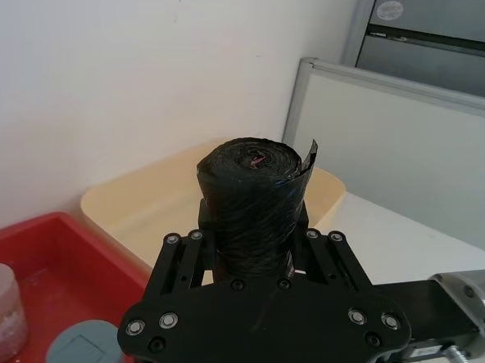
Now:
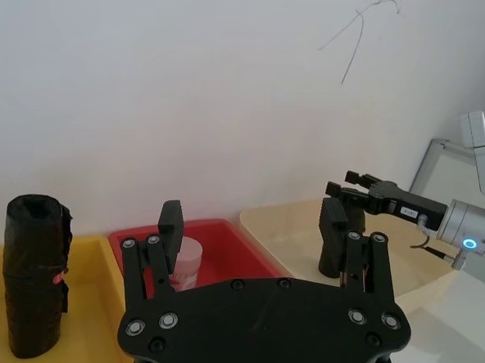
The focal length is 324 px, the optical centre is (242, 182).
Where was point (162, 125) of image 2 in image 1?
out of view
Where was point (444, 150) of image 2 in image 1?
[313, 69]
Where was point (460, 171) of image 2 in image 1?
[331, 89]
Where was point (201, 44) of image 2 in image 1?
out of view
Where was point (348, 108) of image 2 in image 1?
[199, 31]
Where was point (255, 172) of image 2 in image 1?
[86, 137]
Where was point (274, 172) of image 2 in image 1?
[116, 131]
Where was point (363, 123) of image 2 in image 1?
[222, 49]
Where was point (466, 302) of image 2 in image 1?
[352, 221]
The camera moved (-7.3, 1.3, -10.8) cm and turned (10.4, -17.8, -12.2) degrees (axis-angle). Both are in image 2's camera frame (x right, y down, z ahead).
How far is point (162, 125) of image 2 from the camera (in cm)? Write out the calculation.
Same point in image 1: out of view, so can't triangulate
Estimated depth ≈ 39.8 cm
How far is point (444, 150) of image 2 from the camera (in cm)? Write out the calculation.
Same point in image 1: (313, 69)
Lens distortion: small
Corrected for the turn = (313, 69) rotated by (-10.4, 17.8, 12.2) degrees = (443, 151)
Shift in x = 443 − 444 = -1 px, too small to triangulate
Estimated depth ≈ 82.1 cm
